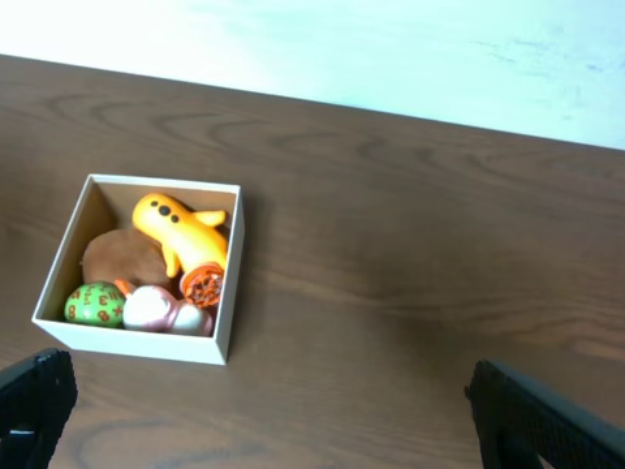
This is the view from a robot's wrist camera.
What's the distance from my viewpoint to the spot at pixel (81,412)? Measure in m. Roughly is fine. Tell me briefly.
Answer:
0.44 meters from the camera.
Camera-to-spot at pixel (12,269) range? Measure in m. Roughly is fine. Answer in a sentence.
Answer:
The camera is 0.51 meters from the spot at pixel (12,269).
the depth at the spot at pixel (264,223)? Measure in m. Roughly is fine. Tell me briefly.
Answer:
0.59 meters from the camera.
